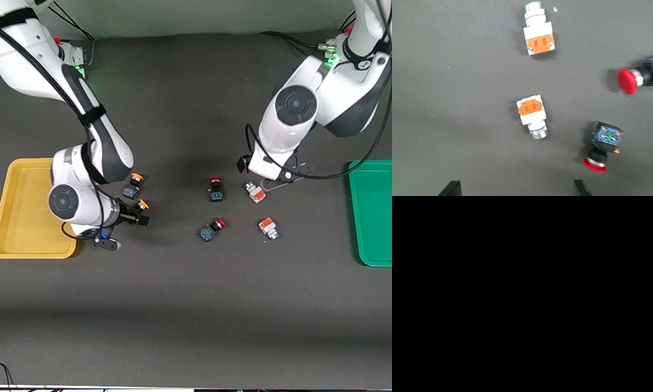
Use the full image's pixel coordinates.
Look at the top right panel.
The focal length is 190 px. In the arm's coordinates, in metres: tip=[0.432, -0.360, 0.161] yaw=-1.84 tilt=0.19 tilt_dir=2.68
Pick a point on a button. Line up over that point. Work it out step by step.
Button: at (533, 114)
Where the gripper would land: (527, 131)
Error right in the picture ≈ 0.011 m
Error up in the picture ≈ 0.035 m
Picture right, in the arm's axes = (cos(yaw), sin(yaw)) = (cos(-1.84), sin(-1.84)) = (-0.266, -0.964)
Picture up, in the arm's axes = (-sin(yaw), cos(yaw)) = (0.964, -0.266)
Move = error right · picture right + error up · picture up = 0.011 · (-0.266, -0.964) + 0.035 · (0.964, -0.266) = (0.031, -0.020) m
New position = tip + move = (0.432, -0.360) + (0.031, -0.020) = (0.463, -0.380) m
Distance to move = √(0.031² + (-0.020)²) = 0.037 m
Lined up already (within 0.02 m)? 0.037 ≥ 0.02, so no
